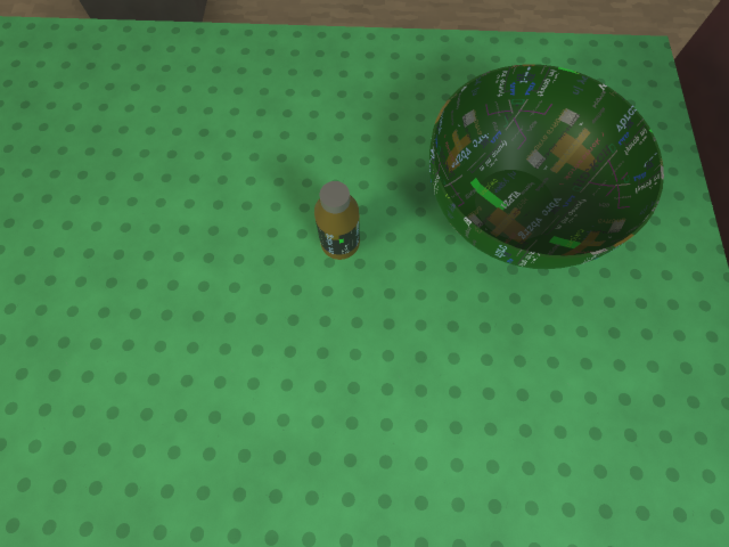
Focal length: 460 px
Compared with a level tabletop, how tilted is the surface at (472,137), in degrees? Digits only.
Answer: 49
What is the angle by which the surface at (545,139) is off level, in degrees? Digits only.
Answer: 42
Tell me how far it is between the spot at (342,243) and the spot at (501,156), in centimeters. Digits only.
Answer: 25
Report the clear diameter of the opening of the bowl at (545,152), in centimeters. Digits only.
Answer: 23
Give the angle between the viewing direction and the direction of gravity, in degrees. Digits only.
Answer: 21
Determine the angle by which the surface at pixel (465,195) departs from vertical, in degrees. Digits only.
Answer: 56
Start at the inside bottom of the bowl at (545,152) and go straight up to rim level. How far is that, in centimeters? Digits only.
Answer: 11
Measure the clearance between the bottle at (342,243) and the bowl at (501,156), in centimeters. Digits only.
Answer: 8
